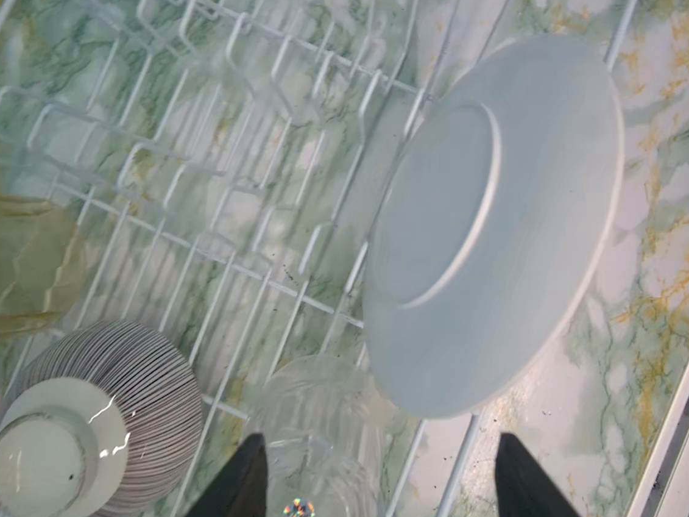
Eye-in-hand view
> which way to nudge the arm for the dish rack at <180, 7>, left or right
Left for the dish rack at <180, 7>.
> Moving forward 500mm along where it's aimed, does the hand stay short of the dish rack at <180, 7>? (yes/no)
No
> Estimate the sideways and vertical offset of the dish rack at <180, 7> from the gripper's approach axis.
The gripper should go 143mm left and 83mm up.
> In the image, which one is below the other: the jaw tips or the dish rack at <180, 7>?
In the image, the jaw tips are below the dish rack at <180, 7>.
